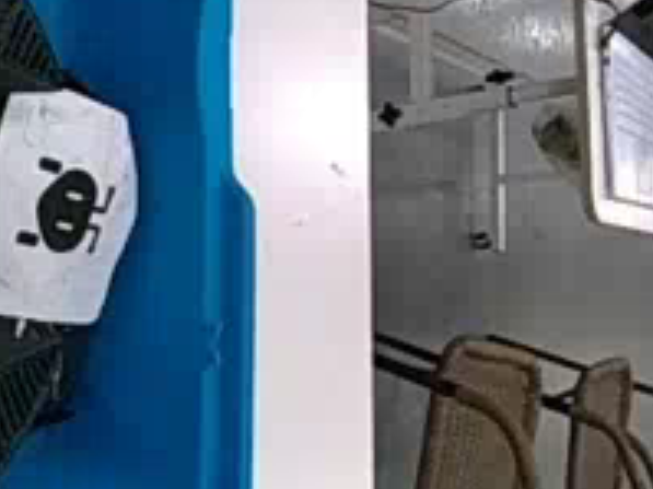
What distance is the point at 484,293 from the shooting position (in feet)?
7.56

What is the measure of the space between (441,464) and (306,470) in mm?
829

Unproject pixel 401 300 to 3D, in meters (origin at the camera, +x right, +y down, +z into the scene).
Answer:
(0.197, 0.147, 1.922)

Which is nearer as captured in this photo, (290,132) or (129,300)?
(129,300)

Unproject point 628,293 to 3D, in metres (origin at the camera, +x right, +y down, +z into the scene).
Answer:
(1.469, 0.237, 3.555)

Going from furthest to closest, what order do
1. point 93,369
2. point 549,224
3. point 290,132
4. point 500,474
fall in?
point 549,224 → point 500,474 → point 290,132 → point 93,369

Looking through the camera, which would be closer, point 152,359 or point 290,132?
point 152,359

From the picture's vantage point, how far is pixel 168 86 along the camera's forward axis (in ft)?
0.77

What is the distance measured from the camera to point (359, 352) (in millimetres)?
413

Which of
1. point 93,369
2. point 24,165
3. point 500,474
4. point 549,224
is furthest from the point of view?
point 549,224

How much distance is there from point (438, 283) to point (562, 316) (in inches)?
39.87

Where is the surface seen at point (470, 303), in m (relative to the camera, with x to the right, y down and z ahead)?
(0.441, 0.180, 2.234)

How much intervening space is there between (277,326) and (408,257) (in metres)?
1.61

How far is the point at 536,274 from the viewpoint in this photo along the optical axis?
2.65 metres

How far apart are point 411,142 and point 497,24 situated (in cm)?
77.8

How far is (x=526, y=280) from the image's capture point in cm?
257.6

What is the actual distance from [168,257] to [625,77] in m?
0.96

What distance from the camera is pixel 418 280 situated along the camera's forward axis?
6.515 ft

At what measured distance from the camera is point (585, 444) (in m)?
1.70

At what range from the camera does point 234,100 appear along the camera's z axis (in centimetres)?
33.5

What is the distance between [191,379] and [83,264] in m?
0.05

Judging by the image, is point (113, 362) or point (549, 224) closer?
point (113, 362)

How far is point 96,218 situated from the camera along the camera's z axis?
216 mm
